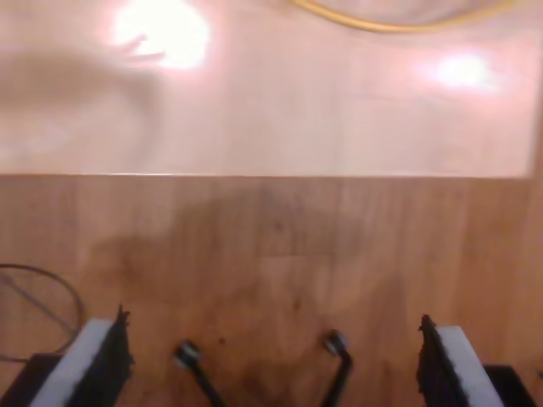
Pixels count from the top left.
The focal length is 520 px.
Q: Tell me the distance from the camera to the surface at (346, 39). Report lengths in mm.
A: Roughly 285 millimeters from the viewpoint.
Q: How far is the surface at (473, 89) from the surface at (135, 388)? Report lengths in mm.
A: That's roughly 267 millimeters.
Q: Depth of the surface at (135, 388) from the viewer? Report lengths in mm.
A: Approximately 302 millimeters.
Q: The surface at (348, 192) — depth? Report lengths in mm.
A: 310 millimeters.
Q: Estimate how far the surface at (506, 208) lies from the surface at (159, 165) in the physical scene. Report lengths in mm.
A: 229 millimeters or so.
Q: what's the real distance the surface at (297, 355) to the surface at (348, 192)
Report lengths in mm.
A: Straight line: 110 millimeters.
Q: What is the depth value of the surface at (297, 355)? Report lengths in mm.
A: Its depth is about 332 millimeters.
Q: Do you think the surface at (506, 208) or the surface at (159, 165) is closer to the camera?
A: The surface at (159, 165), I think.
